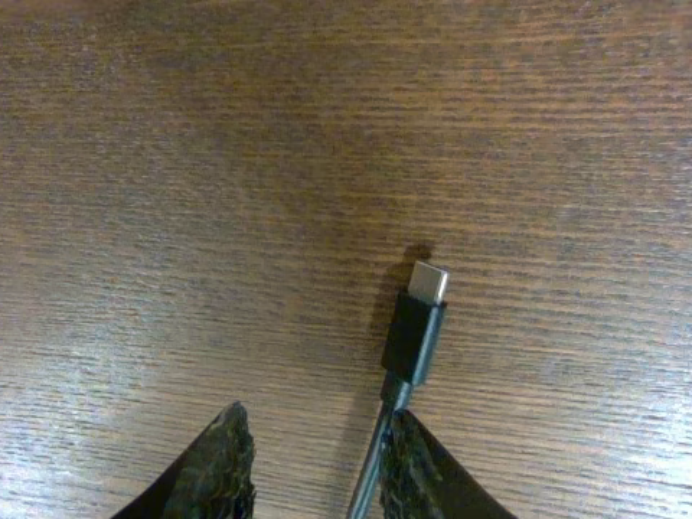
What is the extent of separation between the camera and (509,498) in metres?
0.113

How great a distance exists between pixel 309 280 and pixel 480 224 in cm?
4.1

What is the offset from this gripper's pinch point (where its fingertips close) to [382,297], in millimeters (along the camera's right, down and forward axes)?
(13, -26, 13)

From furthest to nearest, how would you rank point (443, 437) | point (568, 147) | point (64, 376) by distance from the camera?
point (64, 376), point (443, 437), point (568, 147)

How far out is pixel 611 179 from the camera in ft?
0.304

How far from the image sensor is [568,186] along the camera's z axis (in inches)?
3.72

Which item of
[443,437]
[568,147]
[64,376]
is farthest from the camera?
[64,376]

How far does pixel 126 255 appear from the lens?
0.397 ft

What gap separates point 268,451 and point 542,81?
0.110 m

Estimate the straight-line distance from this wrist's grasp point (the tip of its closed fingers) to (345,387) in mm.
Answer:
22

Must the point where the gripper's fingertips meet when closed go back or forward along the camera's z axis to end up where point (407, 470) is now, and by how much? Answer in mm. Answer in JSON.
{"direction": "back", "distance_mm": 19}

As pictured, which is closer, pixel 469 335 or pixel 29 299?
pixel 469 335

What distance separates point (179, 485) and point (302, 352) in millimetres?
57

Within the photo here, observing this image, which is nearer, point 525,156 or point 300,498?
point 525,156

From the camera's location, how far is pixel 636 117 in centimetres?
9.0

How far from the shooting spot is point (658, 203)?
92 millimetres

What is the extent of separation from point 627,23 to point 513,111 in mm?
23

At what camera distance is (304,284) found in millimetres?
111

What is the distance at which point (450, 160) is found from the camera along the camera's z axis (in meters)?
0.098

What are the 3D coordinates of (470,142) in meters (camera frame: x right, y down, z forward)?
(0.025, -0.024, 0.096)

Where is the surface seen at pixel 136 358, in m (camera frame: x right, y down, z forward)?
(-0.059, 0.028, 0.128)

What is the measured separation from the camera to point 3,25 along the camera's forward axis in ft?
0.370

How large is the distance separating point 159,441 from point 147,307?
0.041 meters

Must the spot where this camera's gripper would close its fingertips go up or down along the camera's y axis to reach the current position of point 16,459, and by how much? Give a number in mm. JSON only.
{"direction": "down", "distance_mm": 32}

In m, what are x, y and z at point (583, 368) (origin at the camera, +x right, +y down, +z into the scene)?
(0.050, 0.023, 0.102)

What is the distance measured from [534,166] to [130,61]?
9.4 centimetres
